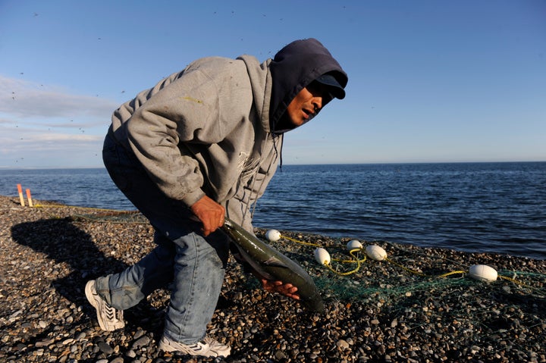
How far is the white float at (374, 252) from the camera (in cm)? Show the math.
Edge pixels: (365, 247), (386, 257)
Actual size ≈ 42.2 cm
Size in the image = √((386 - 365)² + (257 - 247)²) = 23 px
Focal length ≈ 320 px
Distance = focal length · actual size / size in the image = 320 · 42.2 / 23 = 587.1 cm
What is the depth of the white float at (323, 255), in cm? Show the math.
Edge pixels: (322, 247), (322, 265)
Actual size ≈ 29.9 cm
Size in the image = 265 - 247 = 18 px
Distance = focal length · actual size / size in the image = 320 · 29.9 / 18 = 531.6 cm
